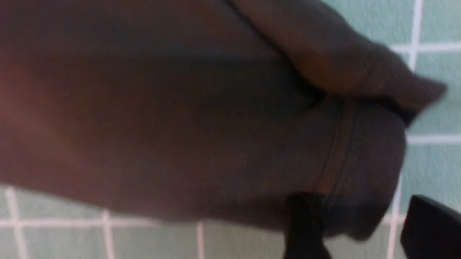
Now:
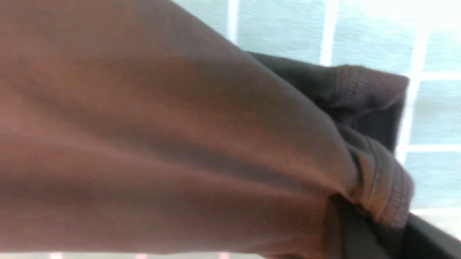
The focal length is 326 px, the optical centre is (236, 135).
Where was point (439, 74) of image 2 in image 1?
out of view
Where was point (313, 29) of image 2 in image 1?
out of view
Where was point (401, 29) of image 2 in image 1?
out of view
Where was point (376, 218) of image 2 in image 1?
on the gripper
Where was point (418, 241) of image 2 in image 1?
on the gripper
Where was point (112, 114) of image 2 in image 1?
out of view
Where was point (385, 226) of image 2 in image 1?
on the gripper
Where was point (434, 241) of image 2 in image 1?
on the gripper
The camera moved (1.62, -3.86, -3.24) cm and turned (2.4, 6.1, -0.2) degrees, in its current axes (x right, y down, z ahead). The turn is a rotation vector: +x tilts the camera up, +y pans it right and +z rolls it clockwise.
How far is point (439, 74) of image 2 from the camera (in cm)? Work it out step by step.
Same point in image 1: out of view, so can't triangulate
Depth by eye ≈ 15.7 cm
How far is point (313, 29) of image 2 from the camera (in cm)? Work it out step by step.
Same point in image 1: out of view, so can't triangulate
Depth by eye ≈ 14.8 cm
